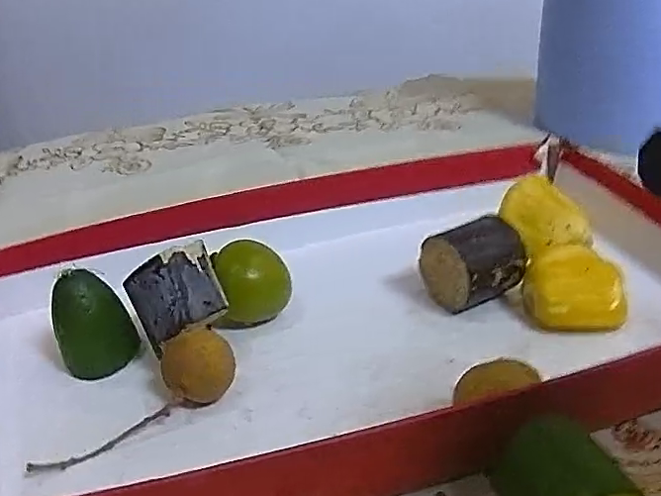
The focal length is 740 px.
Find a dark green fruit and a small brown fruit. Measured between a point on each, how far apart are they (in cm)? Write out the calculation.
Dark green fruit: at (97, 337), depth ≈ 28.0 cm
Small brown fruit: at (196, 358), depth ≈ 25.8 cm
Difference across the image ≈ 4.5 cm
Depth difference = 28.0 − 25.8 = 2.2 cm
Total distance = √(difference across the image² + depth difference²) = √(4.5² + 2.2²) = 5.0 cm
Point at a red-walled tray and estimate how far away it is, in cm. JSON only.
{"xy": [355, 341], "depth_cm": 30.2}
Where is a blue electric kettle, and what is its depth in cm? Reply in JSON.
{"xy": [635, 24], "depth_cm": 45.8}
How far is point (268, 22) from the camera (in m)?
1.14
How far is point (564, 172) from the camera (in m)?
0.40
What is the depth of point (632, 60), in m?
0.47
